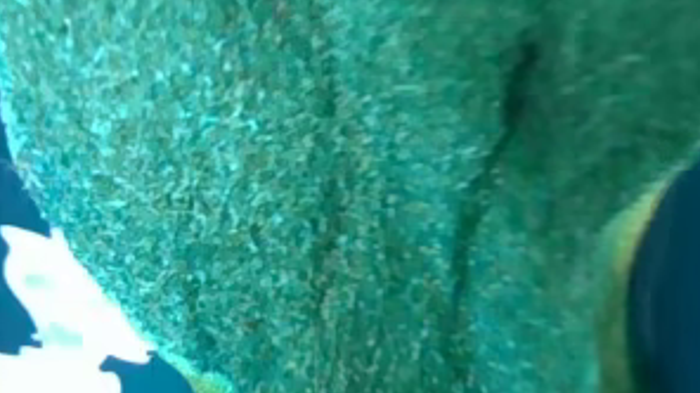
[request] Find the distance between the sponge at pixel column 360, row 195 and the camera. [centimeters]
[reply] ~7.3 cm
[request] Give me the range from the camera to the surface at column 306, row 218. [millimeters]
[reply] ~75 mm
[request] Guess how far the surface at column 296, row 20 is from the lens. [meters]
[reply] ~0.071 m
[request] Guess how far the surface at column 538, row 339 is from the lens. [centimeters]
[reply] ~7.4 cm
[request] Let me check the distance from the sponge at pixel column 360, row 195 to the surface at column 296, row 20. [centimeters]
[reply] ~1.7 cm
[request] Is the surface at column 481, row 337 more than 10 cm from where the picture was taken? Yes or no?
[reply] no
